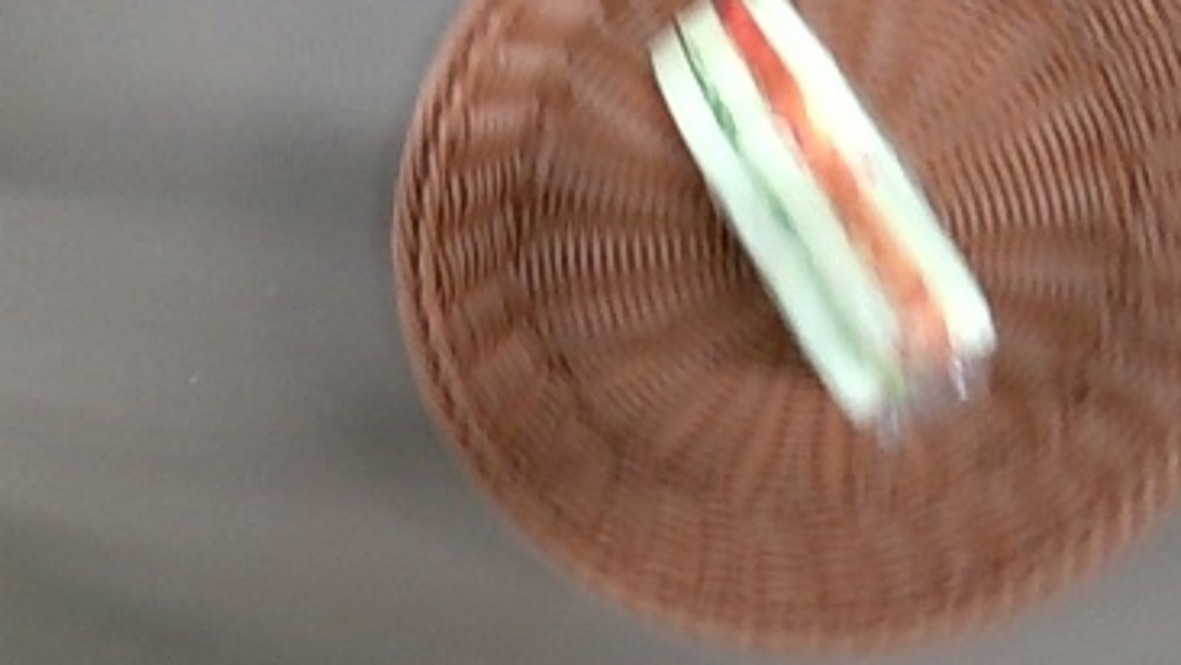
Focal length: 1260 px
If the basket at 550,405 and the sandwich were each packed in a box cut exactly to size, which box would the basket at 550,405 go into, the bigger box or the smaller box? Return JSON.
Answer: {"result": "the bigger box"}
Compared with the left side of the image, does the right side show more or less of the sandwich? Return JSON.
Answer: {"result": "more"}
